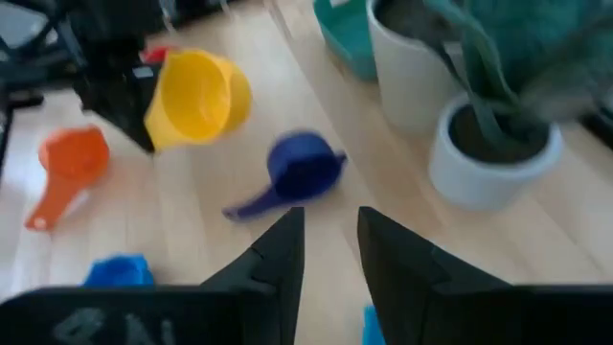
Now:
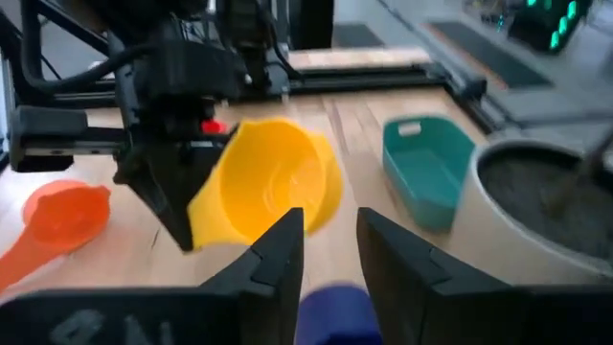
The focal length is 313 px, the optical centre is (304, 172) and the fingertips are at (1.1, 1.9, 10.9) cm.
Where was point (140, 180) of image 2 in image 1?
[103, 108]
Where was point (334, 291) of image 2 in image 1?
[293, 139]
